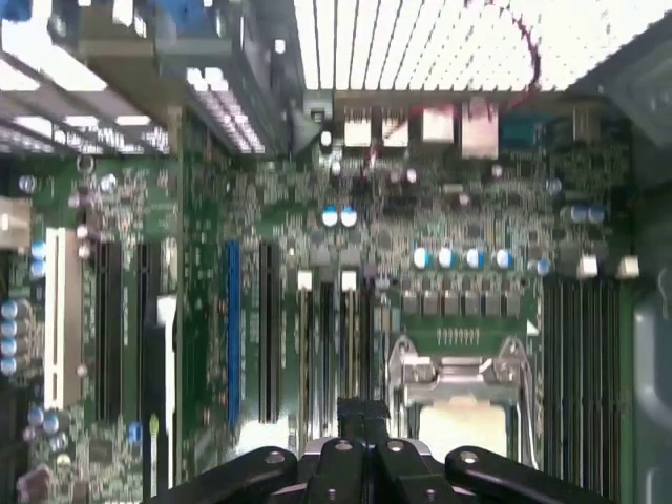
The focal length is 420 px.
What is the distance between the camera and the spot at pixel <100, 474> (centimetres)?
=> around 21.0 cm
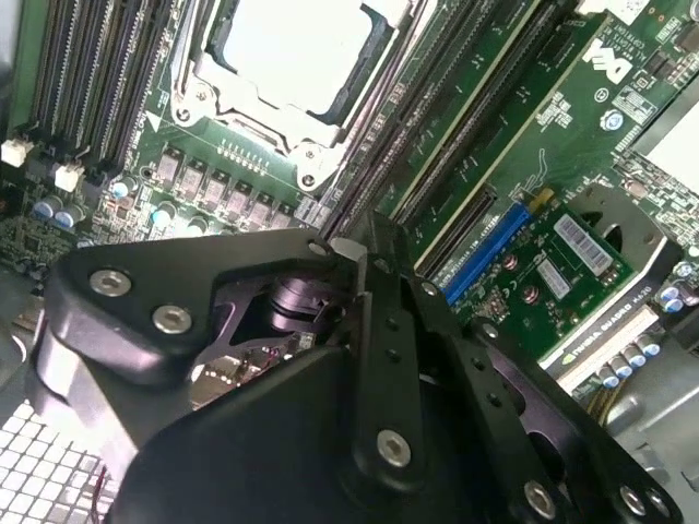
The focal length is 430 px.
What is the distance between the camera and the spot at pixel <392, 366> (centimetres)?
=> around 8.3 cm
